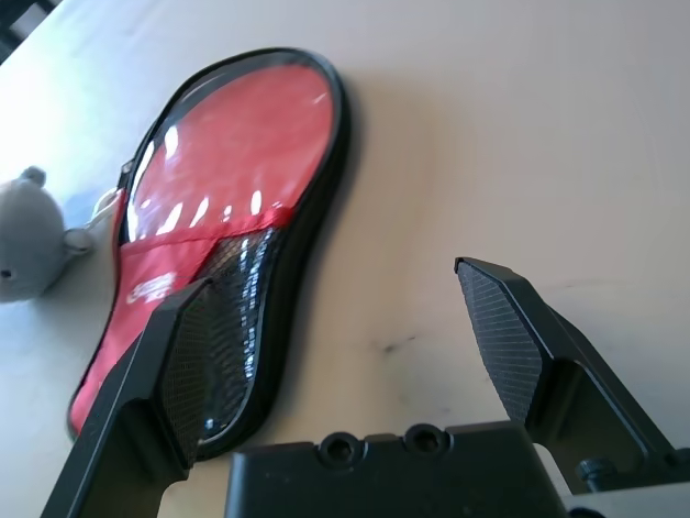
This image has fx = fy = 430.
Of point column 462, row 339 and the case at pixel column 230, row 182, the more distant from the viewpoint is the case at pixel column 230, row 182.
Taking depth into account, the gray plush toy at pixel column 22, row 252 and the case at pixel column 230, row 182 are 6.0 in apart.
The scene depth at the gray plush toy at pixel column 22, row 252 is 11.0 in.
Point column 509, row 208 has a depth from the camera of 7.8 in.
